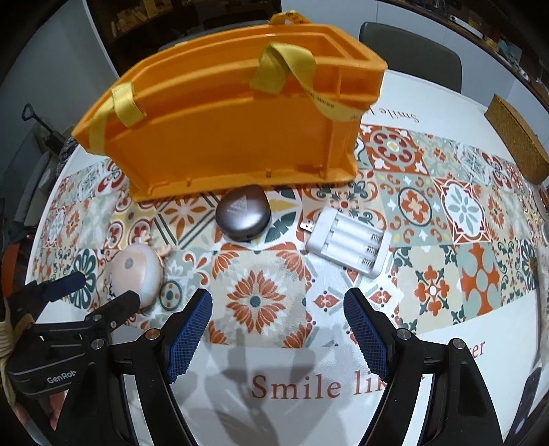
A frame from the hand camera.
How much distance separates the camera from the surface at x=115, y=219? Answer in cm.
24.3 cm from the camera.
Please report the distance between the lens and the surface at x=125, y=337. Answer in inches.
I'd say 7.0 in.
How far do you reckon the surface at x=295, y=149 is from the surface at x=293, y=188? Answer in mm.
Just about 51 mm.
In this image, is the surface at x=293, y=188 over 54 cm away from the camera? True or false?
false
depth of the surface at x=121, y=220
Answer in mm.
It's roughly 241 mm from the lens.
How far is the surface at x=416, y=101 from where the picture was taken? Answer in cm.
31.1 cm.
